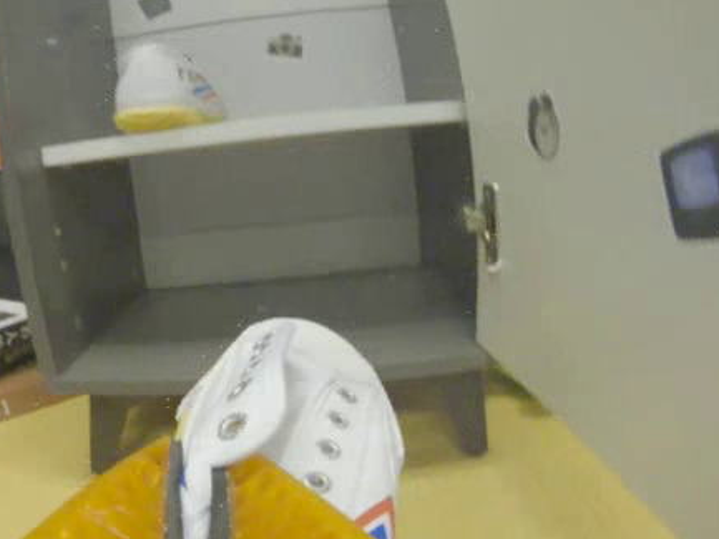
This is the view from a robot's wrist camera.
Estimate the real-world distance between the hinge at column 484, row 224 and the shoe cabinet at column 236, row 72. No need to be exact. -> About 0.38 meters
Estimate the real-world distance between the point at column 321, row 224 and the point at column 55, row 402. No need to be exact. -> About 0.40 meters
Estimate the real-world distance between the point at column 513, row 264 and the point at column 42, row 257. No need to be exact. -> About 0.34 meters
